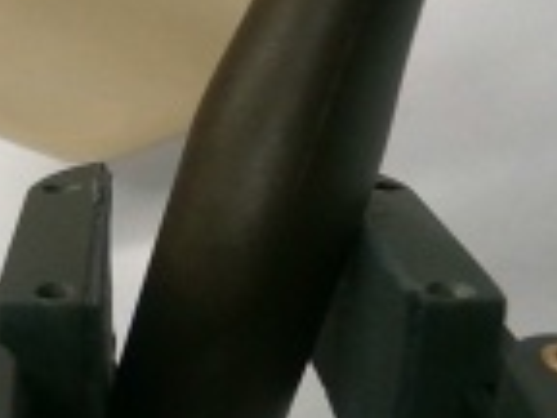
Give me the depth of point (191, 191). A rough figure will do.

The camera is 88 millimetres from point (191, 191).

From the camera's viewpoint, is point (543, 210) closer in than point (319, 133)?

no

How far does point (191, 191) sit from point (319, 133)? A rough figure will do.

14 millimetres

Say the depth of point (29, 299). A rough figure will do.

I'd say 75 millimetres.

